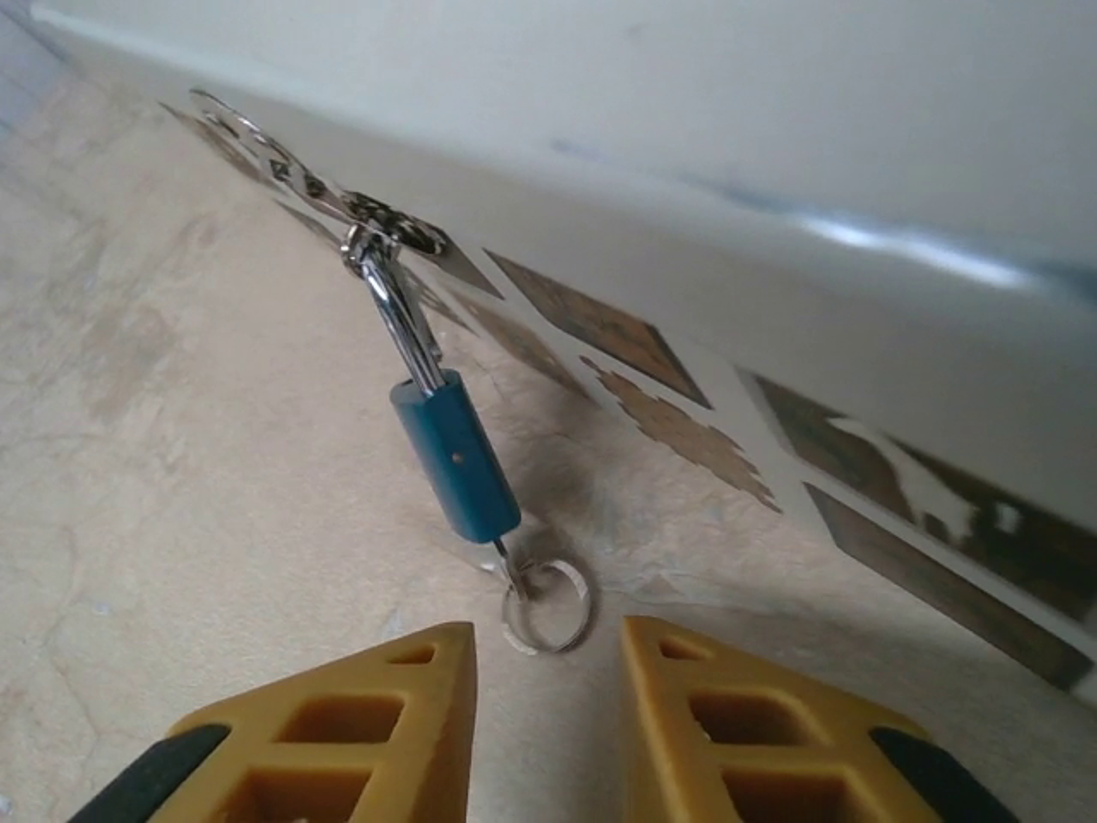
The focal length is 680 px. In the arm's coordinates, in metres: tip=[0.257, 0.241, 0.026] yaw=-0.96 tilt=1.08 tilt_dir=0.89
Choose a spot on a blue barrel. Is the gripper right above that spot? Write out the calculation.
Blue barrel: at (443, 427)
Where the gripper would land: (598, 670)
Gap right in the picture: about -0.009 m
Gap up in the picture: about 0.029 m
Picture right, in the arm's axes = (cos(yaw), sin(yaw)) = (cos(-0.96), sin(-0.96)) = (0.574, -0.819)
Picture up, in the arm's axes = (-sin(yaw), cos(yaw)) = (0.819, 0.574)
Move = gap right * picture right + gap up * picture up = -0.009 * (0.574, -0.819) + 0.029 * (0.819, 0.574) = (0.019, 0.024) m
New position = tip + move = (0.257, 0.241) + (0.019, 0.024) = (0.276, 0.265) m
Length of the move = sqrt(0.019^2 + 0.024^2) = 0.031 m
Lined up (within 0.02 m)? 0.031 >= 0.02, so no
